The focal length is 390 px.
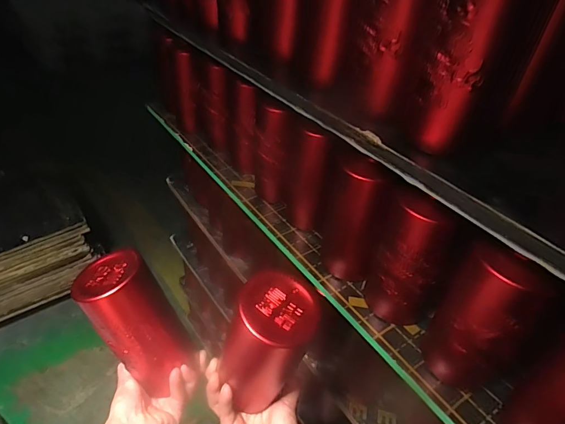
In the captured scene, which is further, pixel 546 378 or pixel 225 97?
pixel 225 97

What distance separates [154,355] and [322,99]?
379mm

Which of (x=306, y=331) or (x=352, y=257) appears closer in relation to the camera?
(x=306, y=331)

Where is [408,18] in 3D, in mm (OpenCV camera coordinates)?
(117, -181, 374)

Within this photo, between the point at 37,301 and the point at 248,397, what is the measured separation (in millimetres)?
1392

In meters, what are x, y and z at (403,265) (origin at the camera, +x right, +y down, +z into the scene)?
(0.134, 0.059, 0.446)

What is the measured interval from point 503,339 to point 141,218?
6.044ft

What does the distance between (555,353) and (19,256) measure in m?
1.58

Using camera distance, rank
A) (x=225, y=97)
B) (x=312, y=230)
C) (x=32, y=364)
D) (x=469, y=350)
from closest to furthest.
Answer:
(x=469, y=350)
(x=312, y=230)
(x=225, y=97)
(x=32, y=364)

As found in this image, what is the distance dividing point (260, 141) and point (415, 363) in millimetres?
378

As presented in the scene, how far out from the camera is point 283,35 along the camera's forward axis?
1.787 ft

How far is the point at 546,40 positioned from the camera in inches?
14.12

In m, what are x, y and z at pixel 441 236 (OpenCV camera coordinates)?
(0.161, 0.025, 0.413)

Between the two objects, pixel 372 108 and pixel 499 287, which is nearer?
pixel 499 287

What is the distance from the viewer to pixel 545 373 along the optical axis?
381 mm

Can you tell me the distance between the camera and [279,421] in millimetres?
444

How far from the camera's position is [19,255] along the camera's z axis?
1.38m

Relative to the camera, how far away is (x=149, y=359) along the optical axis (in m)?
0.44

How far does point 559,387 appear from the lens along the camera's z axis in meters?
0.37

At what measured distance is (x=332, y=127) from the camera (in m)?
0.45

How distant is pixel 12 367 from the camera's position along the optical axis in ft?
4.92

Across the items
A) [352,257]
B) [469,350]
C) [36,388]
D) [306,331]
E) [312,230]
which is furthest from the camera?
[36,388]

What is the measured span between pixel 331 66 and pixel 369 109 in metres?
0.09
